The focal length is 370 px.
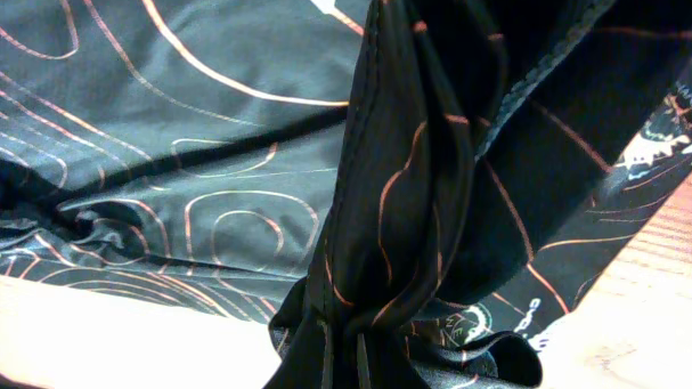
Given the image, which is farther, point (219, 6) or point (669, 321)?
point (669, 321)

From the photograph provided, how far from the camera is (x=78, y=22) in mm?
136

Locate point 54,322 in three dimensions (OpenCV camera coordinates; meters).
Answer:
(-0.194, 0.085, 0.243)

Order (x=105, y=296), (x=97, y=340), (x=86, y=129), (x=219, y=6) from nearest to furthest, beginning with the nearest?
(x=219, y=6) → (x=86, y=129) → (x=105, y=296) → (x=97, y=340)

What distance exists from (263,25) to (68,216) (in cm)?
13.5

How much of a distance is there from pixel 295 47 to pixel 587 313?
195 mm

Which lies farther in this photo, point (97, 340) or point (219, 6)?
point (97, 340)

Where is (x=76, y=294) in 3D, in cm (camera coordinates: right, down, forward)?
(-16.8, 6.3, 22.8)

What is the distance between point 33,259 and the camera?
0.198 meters

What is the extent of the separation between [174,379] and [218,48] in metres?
0.234

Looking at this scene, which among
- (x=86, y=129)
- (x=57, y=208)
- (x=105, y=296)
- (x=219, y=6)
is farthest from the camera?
(x=105, y=296)

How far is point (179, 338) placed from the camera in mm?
237

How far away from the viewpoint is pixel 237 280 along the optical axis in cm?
19.4

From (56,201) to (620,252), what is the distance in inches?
10.71

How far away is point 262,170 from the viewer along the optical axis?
16.3 centimetres

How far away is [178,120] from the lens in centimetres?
15.5

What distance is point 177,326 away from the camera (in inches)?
9.14

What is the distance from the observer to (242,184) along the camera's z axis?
168 mm

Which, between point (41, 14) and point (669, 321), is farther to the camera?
point (669, 321)

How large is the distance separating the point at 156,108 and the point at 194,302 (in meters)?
0.117

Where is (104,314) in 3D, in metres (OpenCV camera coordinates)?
(-0.154, 0.076, 0.233)

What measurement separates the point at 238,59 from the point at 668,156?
0.546 ft

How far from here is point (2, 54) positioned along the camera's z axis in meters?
0.144
